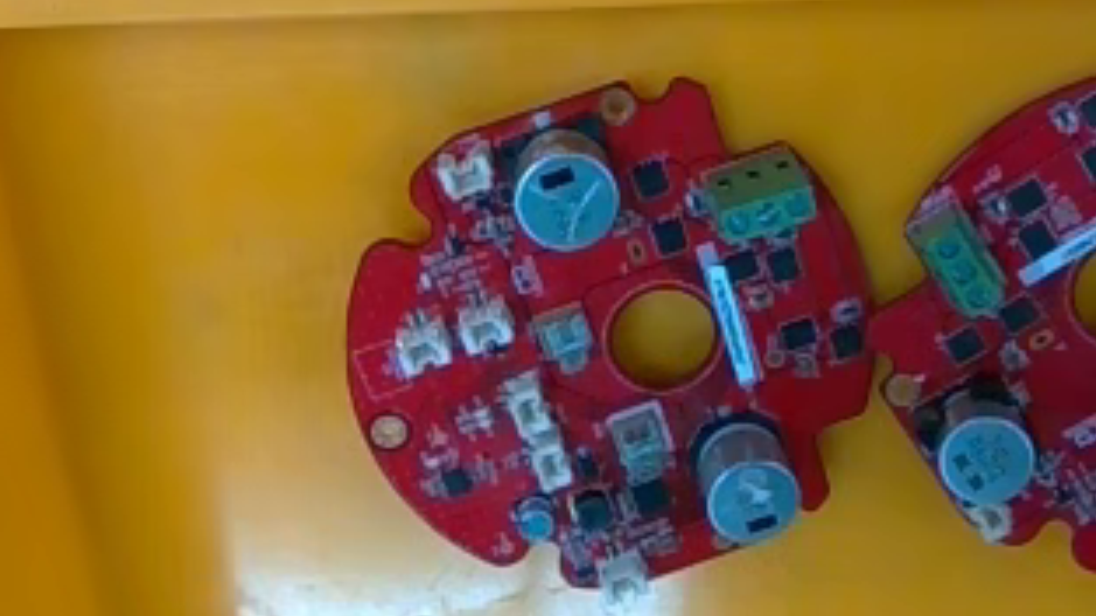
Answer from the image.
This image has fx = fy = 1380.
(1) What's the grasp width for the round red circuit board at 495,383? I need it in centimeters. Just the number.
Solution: 9.0
